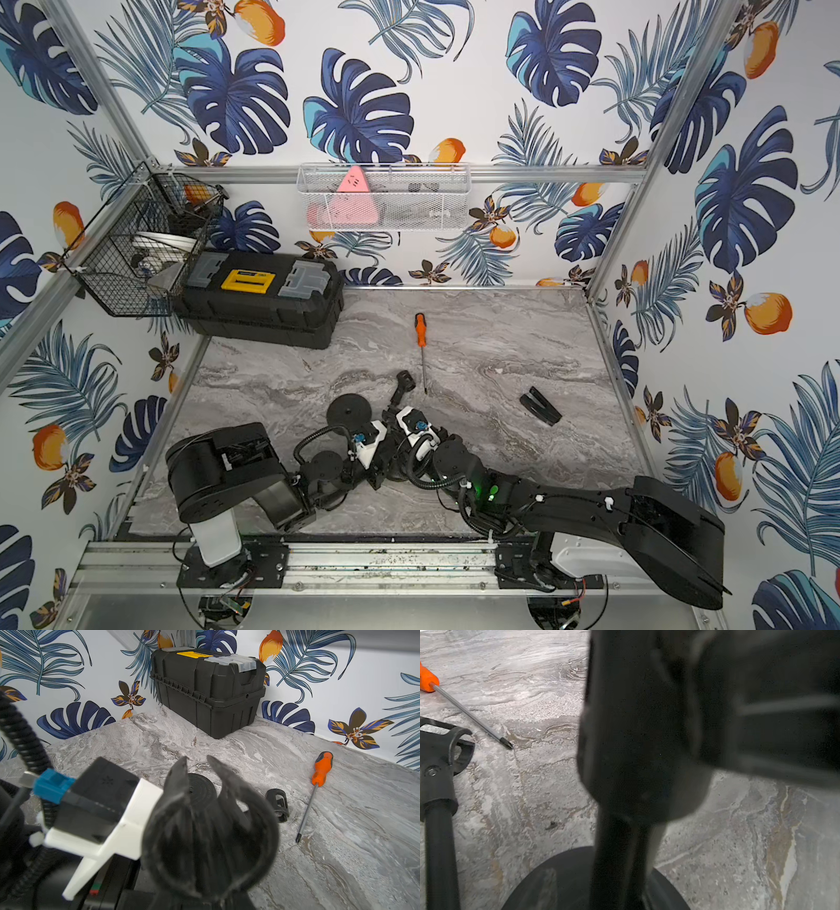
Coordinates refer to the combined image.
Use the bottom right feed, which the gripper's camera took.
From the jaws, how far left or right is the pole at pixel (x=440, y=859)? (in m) 0.090 metres left, more or less.
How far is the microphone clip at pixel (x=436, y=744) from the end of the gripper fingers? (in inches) It's 6.7 inches.
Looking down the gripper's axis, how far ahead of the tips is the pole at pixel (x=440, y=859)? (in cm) Looks like 4.1 centimetres.
